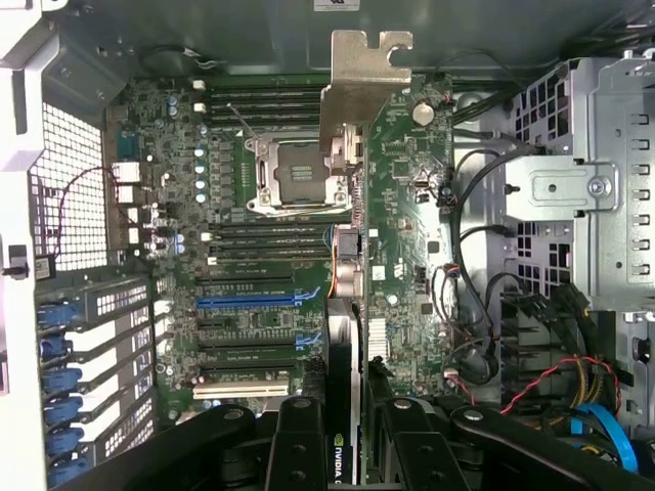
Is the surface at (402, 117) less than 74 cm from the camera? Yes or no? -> yes
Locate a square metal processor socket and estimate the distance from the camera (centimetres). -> (297, 174), 36.9 cm
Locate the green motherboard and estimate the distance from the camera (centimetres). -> (410, 206), 37.6 cm
